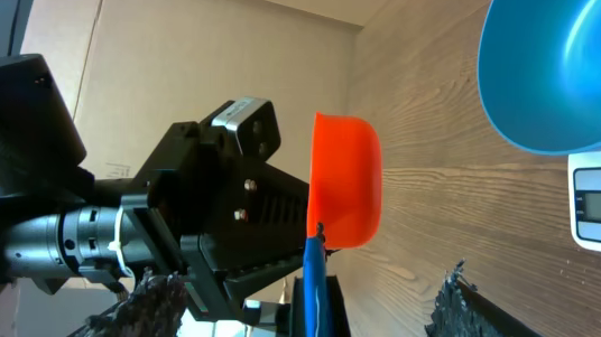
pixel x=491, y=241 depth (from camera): 39 cm
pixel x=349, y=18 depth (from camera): 85 cm
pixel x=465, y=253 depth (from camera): 43 cm
